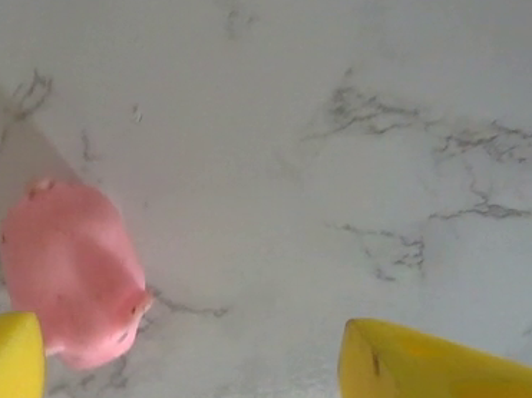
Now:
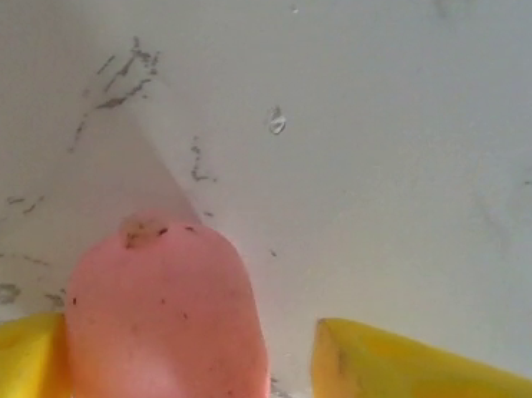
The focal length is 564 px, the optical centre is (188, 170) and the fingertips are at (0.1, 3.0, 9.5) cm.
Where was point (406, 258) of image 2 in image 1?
[234, 197]
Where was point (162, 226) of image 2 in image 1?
[51, 183]
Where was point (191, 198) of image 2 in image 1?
[84, 173]
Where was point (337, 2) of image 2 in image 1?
[165, 34]
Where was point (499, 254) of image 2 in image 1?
[296, 186]
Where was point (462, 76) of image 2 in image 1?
[252, 73]
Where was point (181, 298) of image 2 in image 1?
[71, 224]
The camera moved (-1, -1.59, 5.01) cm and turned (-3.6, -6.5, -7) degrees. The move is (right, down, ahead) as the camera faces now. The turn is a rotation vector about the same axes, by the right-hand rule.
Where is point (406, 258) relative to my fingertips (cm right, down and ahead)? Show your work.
Same point in image 1: (234, 197)
Lens distortion: small
Corrected for the turn = (234, 197) rotated by (3.6, 6.5, 7) degrees = (298, 171)
Disparity in x = 298 - 406 = -108 px
Pixels from centre = 298 - 188 = 110 px
Depth = (focal length · move right - pixels from centre · move ahead) / disparity = (564 · (-1) - 110 · 5.01) / (-108) = (-564 - 551.1) / (-108) = -1115.1 / (-108) = 10.3 cm
Right of the camera = (x - centre x) · depth / focal length = (406 - 188) · 10.3 / 564 = 4.0 cm
Down from the camera = (y - centre y) · depth / focal length = (258 - 170) · 10.3 / 564 = 1.6 cm
Offset = (right, down, depth) - fingertips = (4.0, 1.6, 10.3) - (0.1, 3.0, 9.5) = (3.9, -1.4, 0.8) cm
Is that point where the fingertips would close? maybe
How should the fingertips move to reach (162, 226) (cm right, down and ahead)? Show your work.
Same point in image 1: (51, 183)
Lens distortion: small
Corrected for the turn = (51, 183) rotated by (3.6, 6.5, 7) degrees = (119, 135)
Disparity in y = 135 - 226 = -91 px
Pixels from centre = 135 - 170 = -35 px
Depth = (focal length · move down - pixels from centre · move ahead) / disparity = (564 · (-1.59) - (-35) · 5.01) / (-91) = (-896.76 - (-175.35)) / (-91) = -721.41 / (-91) = 7.9 cm
Right of the camera = (x - centre x) · depth / focal length = (162 - 188) · 7.9 / 564 = -0.4 cm
Down from the camera = (y - centre y) · depth / focal length = (226 - 170) · 7.9 / 564 = 0.8 cm
Offset = (right, down, depth) - fingertips = (-0.4, 0.8, 7.9) - (0.1, 3.0, 9.5) = (-0.5, -2.2, -1.6) cm
Is that point where the fingertips would close? no
